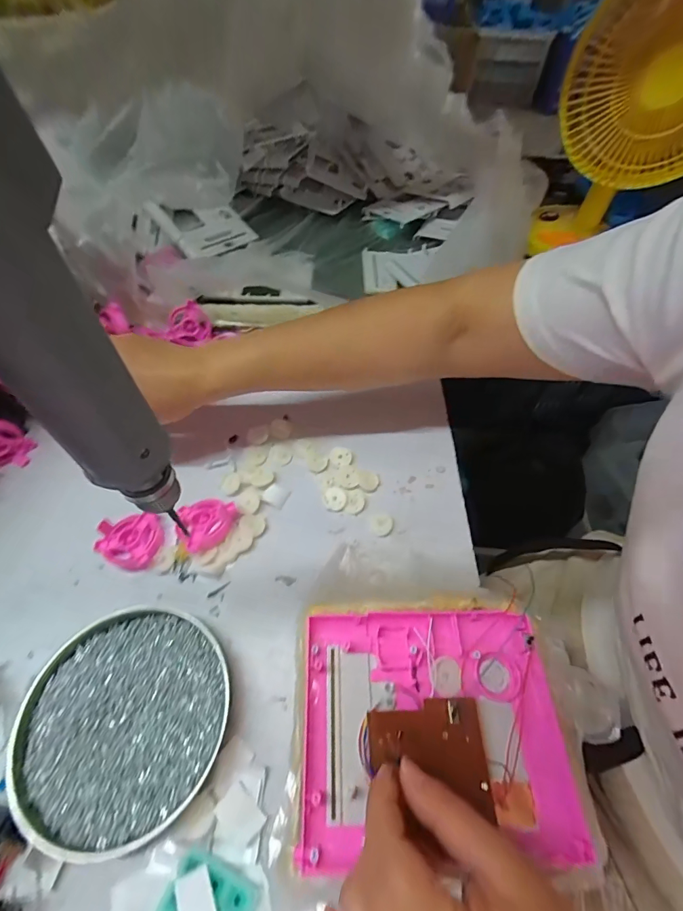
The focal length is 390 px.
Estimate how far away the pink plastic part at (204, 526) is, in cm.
35.4
